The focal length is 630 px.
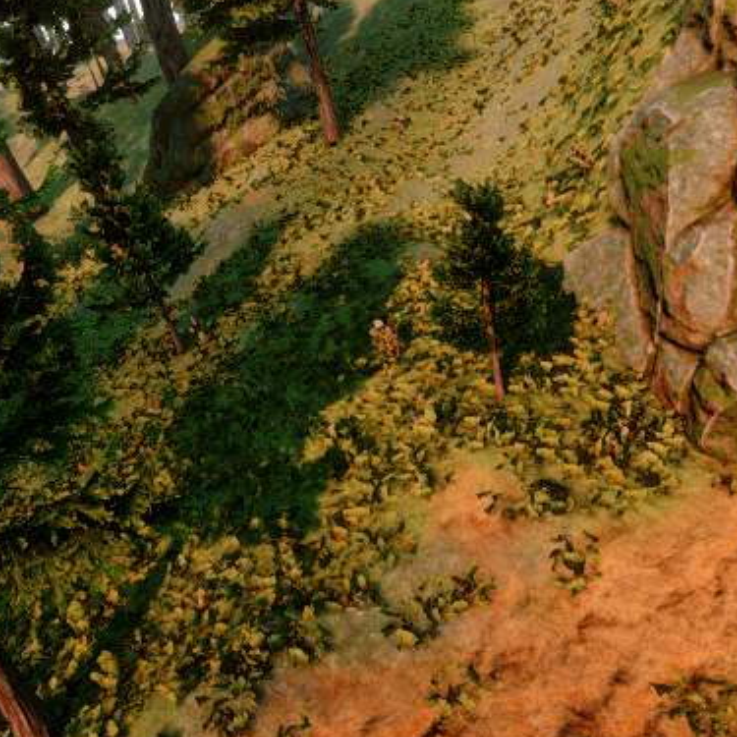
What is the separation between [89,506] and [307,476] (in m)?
4.55

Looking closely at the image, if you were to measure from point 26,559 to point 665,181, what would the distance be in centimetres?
1047

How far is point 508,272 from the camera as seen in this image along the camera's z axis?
31.5 ft

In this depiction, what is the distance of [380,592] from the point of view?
897 cm

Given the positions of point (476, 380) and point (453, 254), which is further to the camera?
point (476, 380)

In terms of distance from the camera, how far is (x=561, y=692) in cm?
751

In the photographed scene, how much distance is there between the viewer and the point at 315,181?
946 inches

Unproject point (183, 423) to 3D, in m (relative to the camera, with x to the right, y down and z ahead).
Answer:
(-4.34, 1.28, 14.57)

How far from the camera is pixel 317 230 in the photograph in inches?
788

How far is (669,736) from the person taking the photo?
6803mm

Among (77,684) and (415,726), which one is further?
(77,684)

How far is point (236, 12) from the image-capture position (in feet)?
70.7

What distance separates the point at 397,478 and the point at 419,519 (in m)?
0.81

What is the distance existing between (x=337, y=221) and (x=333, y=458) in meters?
11.3

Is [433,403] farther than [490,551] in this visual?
Yes

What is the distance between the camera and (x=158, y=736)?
814 centimetres

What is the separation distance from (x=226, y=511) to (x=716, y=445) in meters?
7.90

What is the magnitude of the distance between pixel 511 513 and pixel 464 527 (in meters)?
0.73

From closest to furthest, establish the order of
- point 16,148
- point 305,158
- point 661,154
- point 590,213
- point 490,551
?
point 490,551 → point 661,154 → point 590,213 → point 305,158 → point 16,148

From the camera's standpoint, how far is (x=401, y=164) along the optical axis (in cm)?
2307

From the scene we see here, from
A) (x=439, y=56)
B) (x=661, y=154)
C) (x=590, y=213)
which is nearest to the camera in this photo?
(x=661, y=154)

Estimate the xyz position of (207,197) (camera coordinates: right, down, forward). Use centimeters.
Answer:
(-789, -835, 3040)

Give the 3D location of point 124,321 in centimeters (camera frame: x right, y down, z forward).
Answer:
(-994, -194, 2527)
